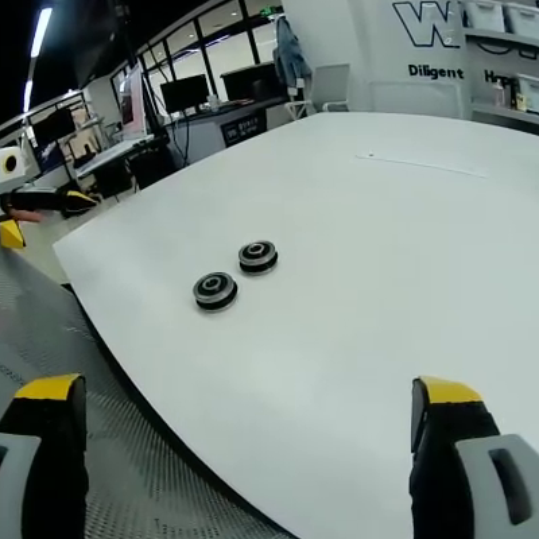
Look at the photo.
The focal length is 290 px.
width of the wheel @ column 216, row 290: 4.3 centimetres.
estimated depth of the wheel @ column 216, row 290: 27.1 centimetres.
